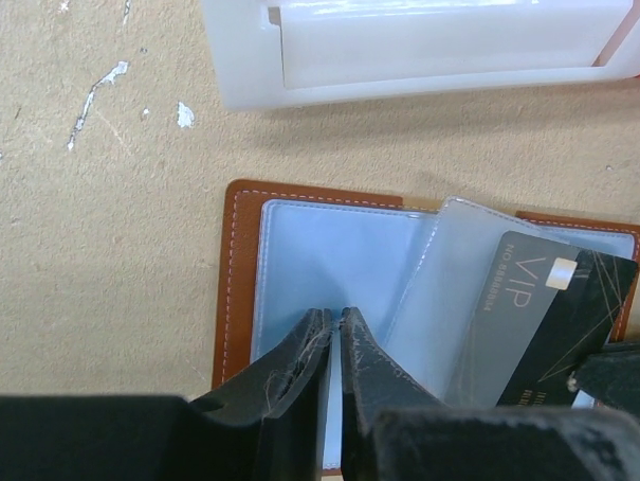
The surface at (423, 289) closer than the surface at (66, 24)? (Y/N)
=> N
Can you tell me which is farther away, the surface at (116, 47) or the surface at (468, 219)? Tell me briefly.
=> The surface at (468, 219) is the more distant one.
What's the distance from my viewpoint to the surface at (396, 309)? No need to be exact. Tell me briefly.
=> Close to 16cm.
